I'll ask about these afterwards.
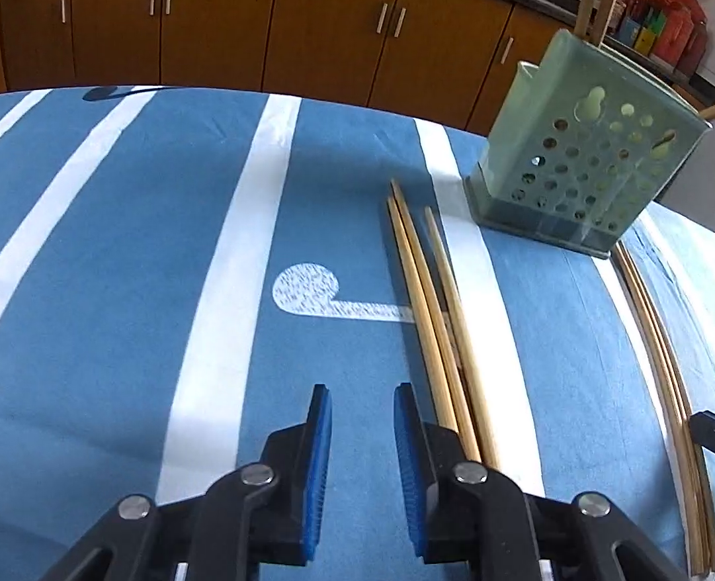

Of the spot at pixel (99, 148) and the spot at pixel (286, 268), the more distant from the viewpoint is the spot at pixel (99, 148).
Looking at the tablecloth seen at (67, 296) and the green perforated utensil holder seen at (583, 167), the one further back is the green perforated utensil holder.
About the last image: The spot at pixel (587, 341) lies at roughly 0.222 m from the camera.
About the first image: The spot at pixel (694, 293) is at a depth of 0.304 m.
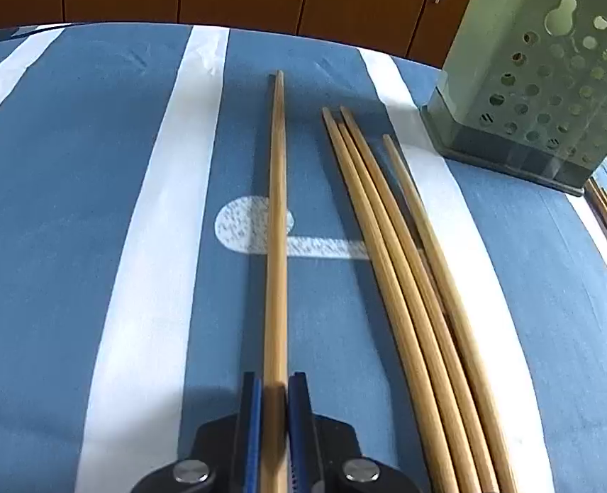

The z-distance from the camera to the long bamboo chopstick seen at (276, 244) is 0.167 m.
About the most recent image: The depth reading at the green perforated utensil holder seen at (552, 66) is 0.201 m.
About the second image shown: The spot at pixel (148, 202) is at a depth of 0.172 m.
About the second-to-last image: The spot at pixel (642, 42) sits 1.301 m from the camera.
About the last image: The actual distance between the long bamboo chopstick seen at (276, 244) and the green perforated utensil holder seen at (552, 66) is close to 0.186 m.
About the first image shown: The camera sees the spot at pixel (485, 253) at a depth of 0.251 m.
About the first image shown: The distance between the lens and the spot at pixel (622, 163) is 0.219 m.
